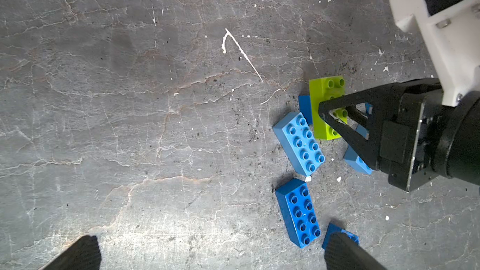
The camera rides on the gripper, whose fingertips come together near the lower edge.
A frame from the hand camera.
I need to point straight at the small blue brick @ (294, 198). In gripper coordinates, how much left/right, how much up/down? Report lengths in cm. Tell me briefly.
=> Move 9.1 centimetres right and 10.6 centimetres down.
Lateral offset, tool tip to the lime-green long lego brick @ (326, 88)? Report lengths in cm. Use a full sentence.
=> The off-center distance of the lime-green long lego brick @ (326, 88) from the gripper centerline is 12.5 centimetres right.
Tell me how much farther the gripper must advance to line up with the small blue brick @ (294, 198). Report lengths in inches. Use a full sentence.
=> For the fingertips to be even with the small blue brick @ (294, 198), the arm must advance 5.3 inches.
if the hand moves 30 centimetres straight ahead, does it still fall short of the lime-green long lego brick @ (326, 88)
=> No.
